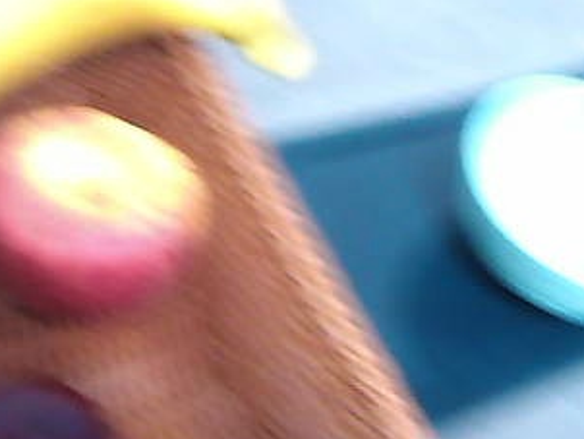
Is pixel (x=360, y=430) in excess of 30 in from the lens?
No
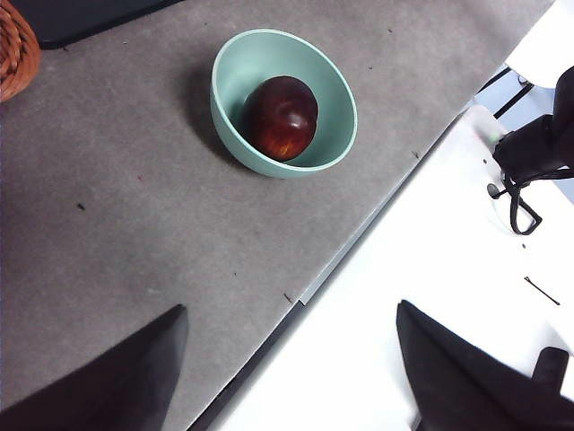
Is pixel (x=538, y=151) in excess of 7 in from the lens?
Yes
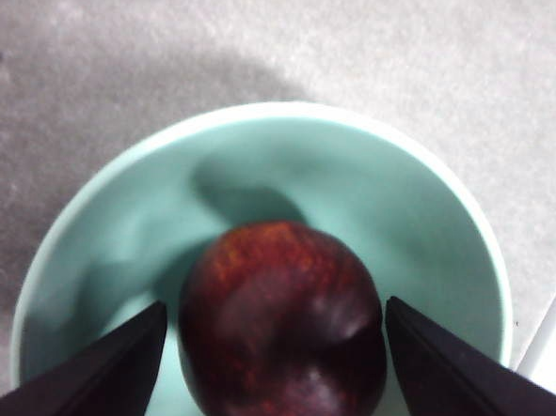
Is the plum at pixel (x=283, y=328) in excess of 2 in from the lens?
Yes
